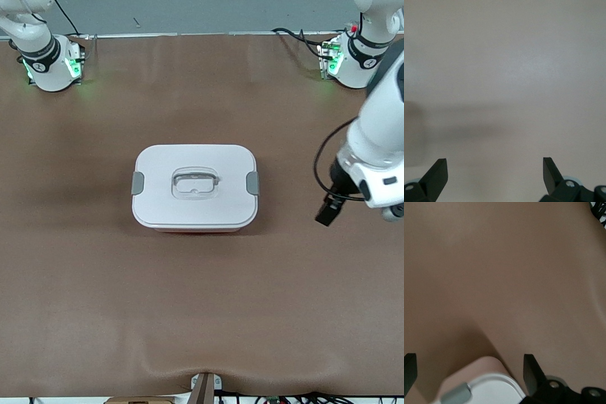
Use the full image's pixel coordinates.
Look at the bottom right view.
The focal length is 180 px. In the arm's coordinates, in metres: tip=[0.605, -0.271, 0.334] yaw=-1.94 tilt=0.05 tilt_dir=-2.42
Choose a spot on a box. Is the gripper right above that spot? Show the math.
Box: pixel (484, 386)
Where the gripper would land: (471, 304)
Offset right in the picture ≈ 0.024 m
Offset up in the picture ≈ -0.144 m
Picture right, in the arm's axes = (cos(yaw), sin(yaw)) = (cos(-1.94), sin(-1.94)) = (-0.361, -0.933)
Picture up, in the arm's axes = (-sin(yaw), cos(yaw)) = (0.933, -0.361)
Move = offset right × picture right + offset up × picture up = 0.024 × (-0.361, -0.933) + (-0.144) × (0.933, -0.361) = (-0.143, 0.030) m
Target = tip + move = (0.605, -0.271) + (-0.143, 0.030) = (0.462, -0.241) m
Distance to move = √((-0.143)² + 0.030²) = 0.146 m
Lined up (within 0.02 m)? 0.146 ≥ 0.02, so no
